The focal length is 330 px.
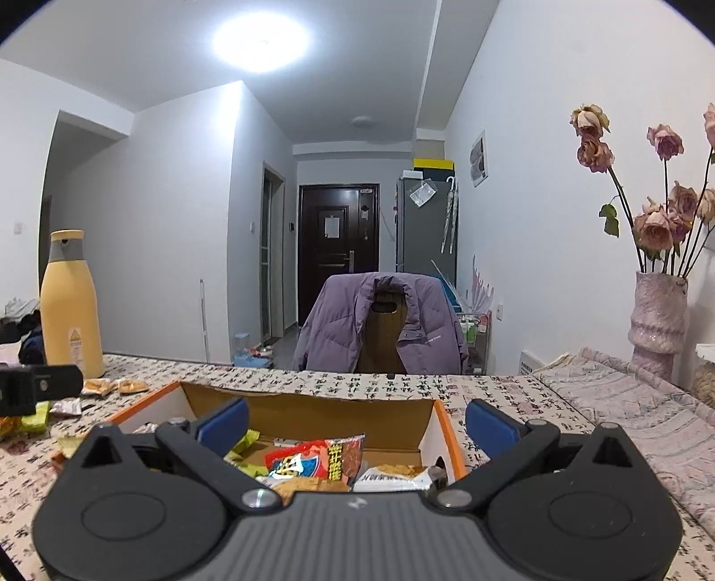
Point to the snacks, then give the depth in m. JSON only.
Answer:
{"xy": [320, 461], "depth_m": 0.260}

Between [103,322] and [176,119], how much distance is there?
7.193 feet

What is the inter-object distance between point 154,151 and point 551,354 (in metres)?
3.497

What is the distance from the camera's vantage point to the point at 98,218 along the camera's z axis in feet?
8.408

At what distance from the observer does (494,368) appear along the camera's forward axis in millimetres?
1817

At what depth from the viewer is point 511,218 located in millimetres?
1565

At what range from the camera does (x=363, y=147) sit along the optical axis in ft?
13.679

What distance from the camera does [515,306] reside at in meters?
1.551

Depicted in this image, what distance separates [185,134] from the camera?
2.411m

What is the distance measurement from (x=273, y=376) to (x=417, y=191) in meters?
2.680

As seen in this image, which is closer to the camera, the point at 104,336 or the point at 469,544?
the point at 469,544

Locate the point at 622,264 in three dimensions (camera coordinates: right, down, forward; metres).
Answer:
(0.727, -0.161, 0.693)

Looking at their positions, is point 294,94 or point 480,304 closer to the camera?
point 480,304

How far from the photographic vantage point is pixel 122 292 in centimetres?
267.5

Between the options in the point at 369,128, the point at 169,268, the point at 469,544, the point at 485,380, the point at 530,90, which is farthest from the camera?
the point at 369,128

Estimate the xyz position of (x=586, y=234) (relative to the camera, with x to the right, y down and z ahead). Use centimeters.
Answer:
(74.5, -29.1, 87.7)

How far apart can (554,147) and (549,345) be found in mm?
794

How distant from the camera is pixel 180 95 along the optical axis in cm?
235.5
